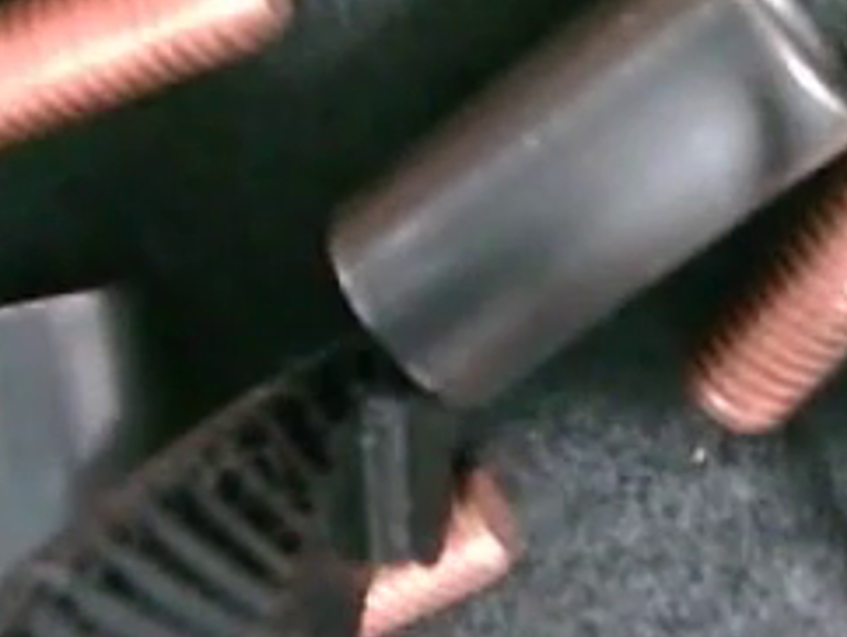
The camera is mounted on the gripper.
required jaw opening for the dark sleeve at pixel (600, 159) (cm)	1.9
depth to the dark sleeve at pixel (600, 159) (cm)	11.3
